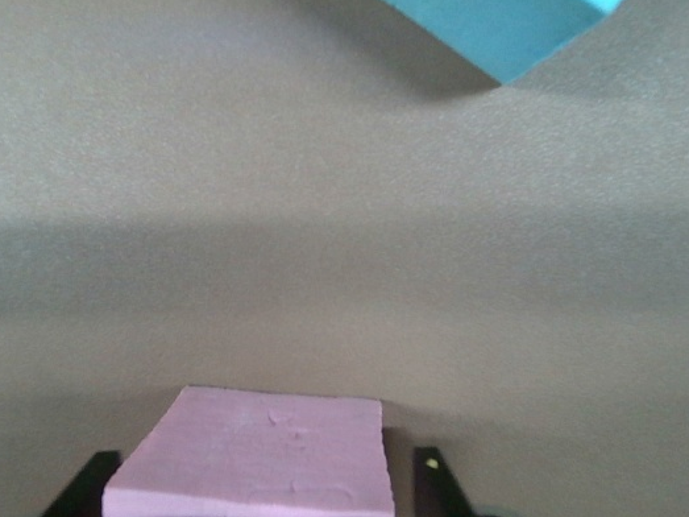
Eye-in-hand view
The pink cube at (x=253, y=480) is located 5.6 centimeters from the end effector's fingertips.
